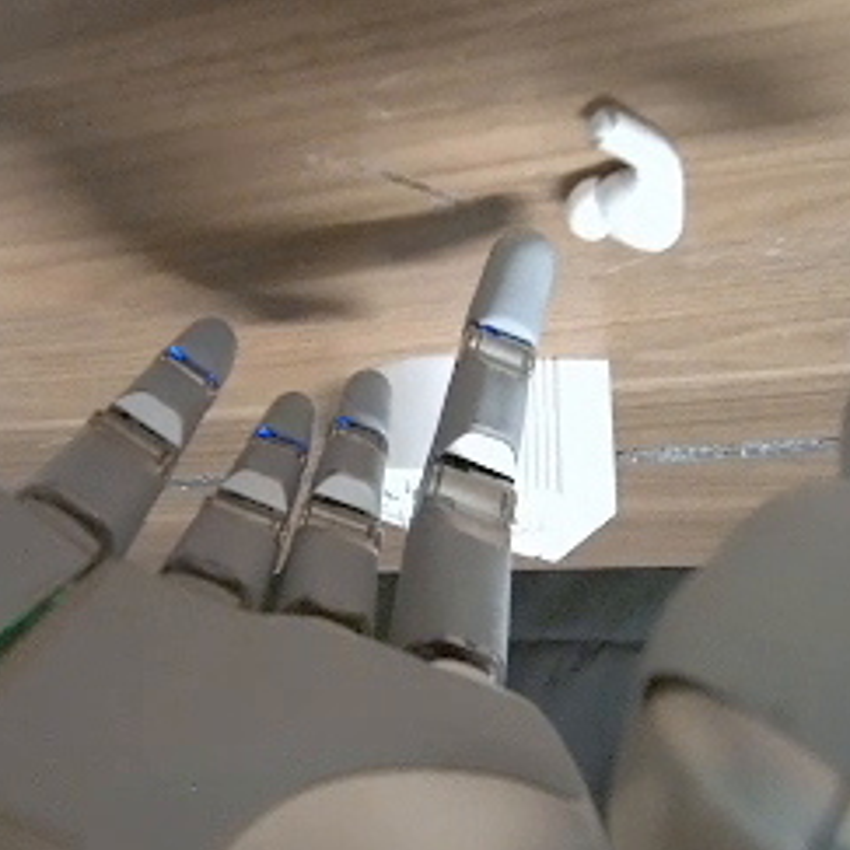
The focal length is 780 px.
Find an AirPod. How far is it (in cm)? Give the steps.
Location: (627, 208)
Edges: (619, 239), (643, 119)
Apparent size = sqrt((643 - 619)^2 + (239 - 119)^2) = 122 px
Actual size: about 2.5 cm
Depth = focal length * actual size / apparent size = 780 * 2.5 / 122 = 16.0 cm
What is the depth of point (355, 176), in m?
0.163
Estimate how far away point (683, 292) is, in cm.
20.4
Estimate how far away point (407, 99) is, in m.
0.142
